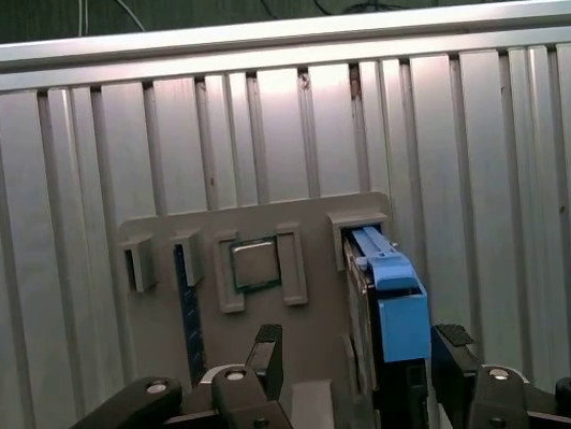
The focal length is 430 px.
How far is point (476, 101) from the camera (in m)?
0.337
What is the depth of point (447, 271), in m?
0.339
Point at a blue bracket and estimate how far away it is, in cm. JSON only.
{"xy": [400, 291], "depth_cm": 17.8}
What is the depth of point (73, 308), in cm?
32.8
